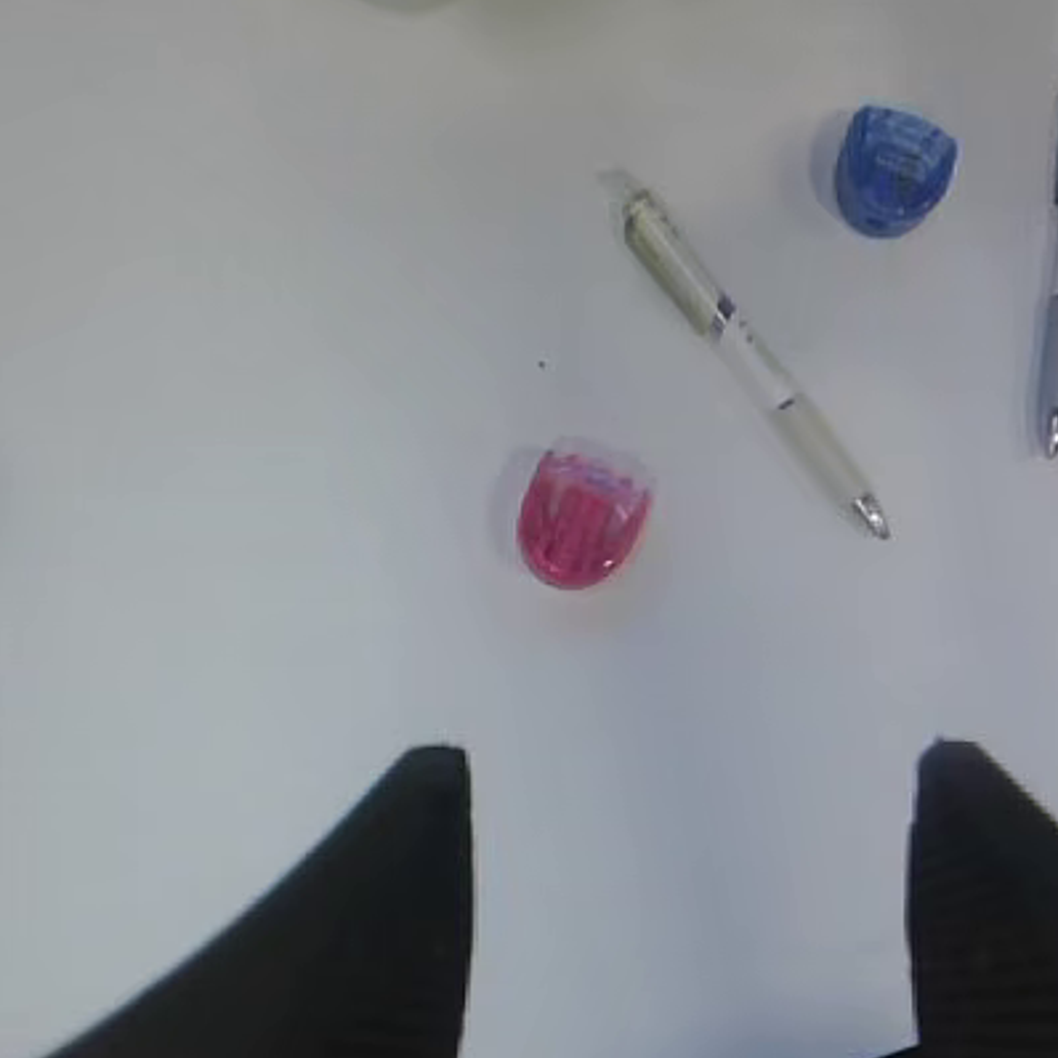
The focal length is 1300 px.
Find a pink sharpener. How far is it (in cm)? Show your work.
Position in the image: (583, 517)
Endpoints: (520, 500), (641, 538)
Apparent span = √((641 − 520)² + (538 − 500)²) = 127 px
Real span ≈ 3.9 cm
Depth = focal length × real span / apparent span = 1300 × 3.9 / 127 = 39.9 cm
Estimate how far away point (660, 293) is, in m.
0.431
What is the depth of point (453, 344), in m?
0.418
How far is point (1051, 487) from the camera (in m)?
0.441
